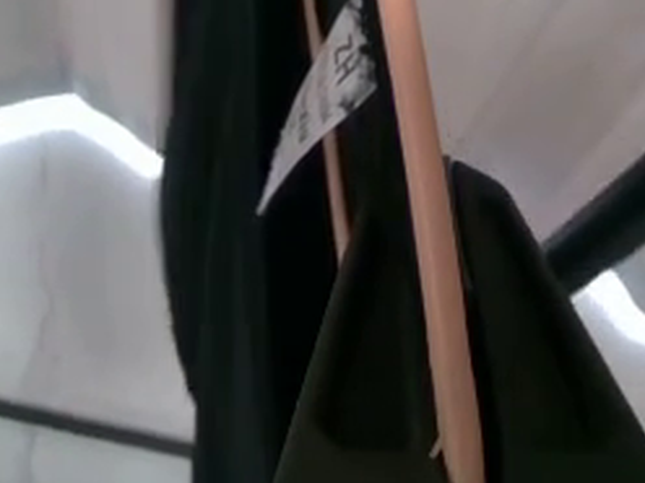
In the real scene, the surface at (x=136, y=245) and the surface at (x=50, y=476) are separated by thirty-three centimetres, point to point.
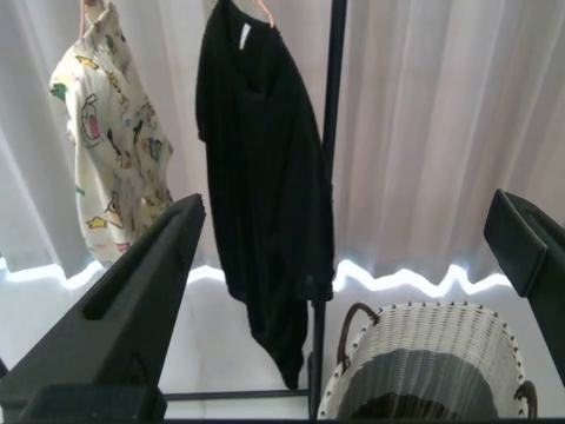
In the real scene, the surface at (x=301, y=101) and the surface at (x=203, y=382) are separated by ninety-seven centimetres, point to point.
